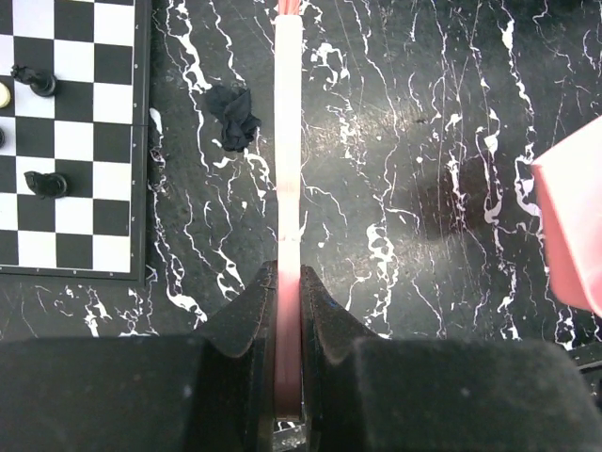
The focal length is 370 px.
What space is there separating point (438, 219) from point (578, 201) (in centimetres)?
14.5

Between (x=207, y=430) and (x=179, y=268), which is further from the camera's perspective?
(x=179, y=268)

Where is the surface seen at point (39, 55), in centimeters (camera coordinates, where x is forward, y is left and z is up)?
(33.4, 23.4, 16.0)

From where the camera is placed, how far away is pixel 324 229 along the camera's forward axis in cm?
39.0

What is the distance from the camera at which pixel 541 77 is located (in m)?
0.38

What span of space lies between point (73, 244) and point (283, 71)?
31.8 centimetres

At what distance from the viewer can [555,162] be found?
229 millimetres

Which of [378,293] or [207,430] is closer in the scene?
[207,430]

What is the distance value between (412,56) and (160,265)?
1.106 ft

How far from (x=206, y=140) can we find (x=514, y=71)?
0.33 metres

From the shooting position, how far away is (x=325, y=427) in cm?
6.3

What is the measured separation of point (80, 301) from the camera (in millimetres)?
385

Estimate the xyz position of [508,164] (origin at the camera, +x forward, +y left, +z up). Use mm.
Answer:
(392, -230, 69)

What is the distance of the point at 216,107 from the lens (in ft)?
1.21

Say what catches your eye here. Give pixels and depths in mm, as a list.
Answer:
- chessboard (75, 141): 345 mm
- black veined table (423, 113): 381 mm
- pink brush (289, 141): 132 mm

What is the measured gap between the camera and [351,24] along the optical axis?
367 mm

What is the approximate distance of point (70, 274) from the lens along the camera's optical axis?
0.36 metres
